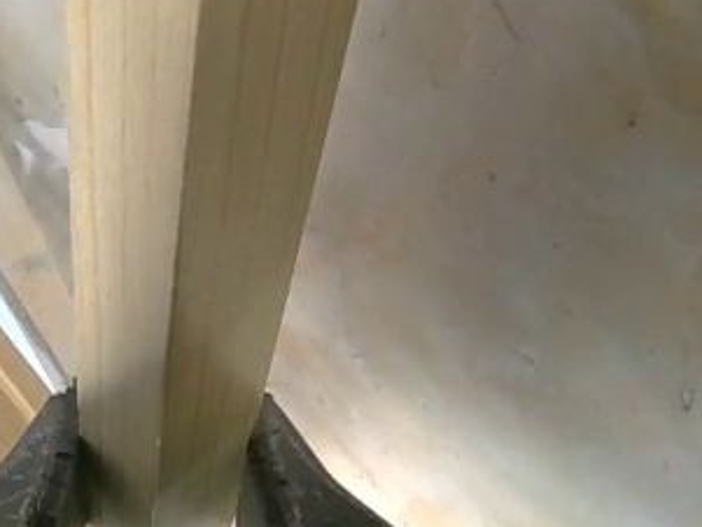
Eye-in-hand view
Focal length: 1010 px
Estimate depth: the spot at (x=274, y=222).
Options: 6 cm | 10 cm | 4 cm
10 cm

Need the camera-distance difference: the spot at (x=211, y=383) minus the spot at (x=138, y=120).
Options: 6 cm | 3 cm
3 cm

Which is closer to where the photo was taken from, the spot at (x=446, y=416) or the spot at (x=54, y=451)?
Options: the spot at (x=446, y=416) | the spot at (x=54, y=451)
the spot at (x=54, y=451)

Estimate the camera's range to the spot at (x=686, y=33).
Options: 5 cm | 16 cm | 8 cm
8 cm

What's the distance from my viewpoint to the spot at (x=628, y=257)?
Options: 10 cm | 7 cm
10 cm

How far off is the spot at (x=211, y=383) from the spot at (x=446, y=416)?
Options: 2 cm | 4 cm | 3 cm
4 cm

